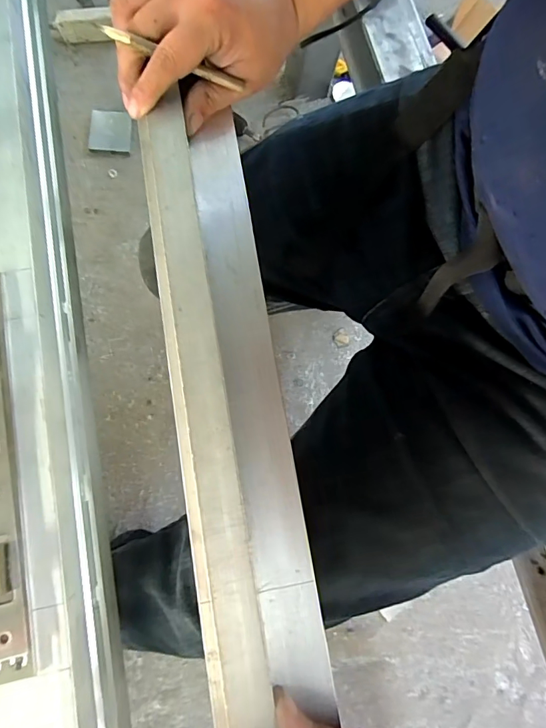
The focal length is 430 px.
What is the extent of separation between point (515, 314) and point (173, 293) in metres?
0.227

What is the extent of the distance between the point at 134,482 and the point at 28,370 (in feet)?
1.794

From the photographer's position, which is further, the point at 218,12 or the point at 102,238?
the point at 102,238

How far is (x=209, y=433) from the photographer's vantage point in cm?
25.4

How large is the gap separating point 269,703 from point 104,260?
0.757 m

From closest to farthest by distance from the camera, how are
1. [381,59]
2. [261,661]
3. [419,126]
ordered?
[261,661] < [419,126] < [381,59]

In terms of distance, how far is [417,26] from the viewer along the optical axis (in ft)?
1.781

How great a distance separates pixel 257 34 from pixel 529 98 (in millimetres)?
170

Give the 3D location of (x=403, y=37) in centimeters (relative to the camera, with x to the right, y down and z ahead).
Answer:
(16.9, -42.8, 54.2)

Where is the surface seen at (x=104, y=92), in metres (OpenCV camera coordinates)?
(-0.361, -0.579, 0.860)

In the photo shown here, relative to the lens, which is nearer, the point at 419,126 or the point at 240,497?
the point at 240,497

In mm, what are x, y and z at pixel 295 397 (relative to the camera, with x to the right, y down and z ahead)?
(39, 57, 813)

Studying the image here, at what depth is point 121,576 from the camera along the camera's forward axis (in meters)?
0.539

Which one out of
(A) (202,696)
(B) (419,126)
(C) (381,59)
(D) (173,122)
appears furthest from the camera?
(A) (202,696)

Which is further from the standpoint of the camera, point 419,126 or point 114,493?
point 114,493

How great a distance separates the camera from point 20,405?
268 millimetres

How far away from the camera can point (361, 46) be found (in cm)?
58.6

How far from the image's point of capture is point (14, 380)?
268mm

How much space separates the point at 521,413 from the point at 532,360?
4.5 centimetres

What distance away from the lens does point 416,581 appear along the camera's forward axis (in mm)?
382

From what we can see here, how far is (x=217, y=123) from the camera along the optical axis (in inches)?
11.71

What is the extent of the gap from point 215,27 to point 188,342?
19.5 centimetres

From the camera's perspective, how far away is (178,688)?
0.745m
